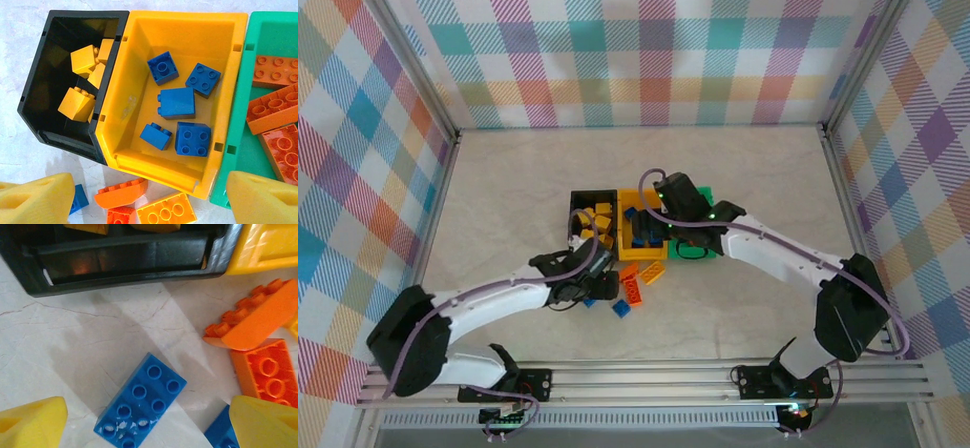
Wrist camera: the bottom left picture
To be level with the orange-red brick at 267,373, the gripper must still advance 4 centimeters.
The left-right offset of the orange-red brick at 267,373 with respect to the end effector is 9 centimeters right.
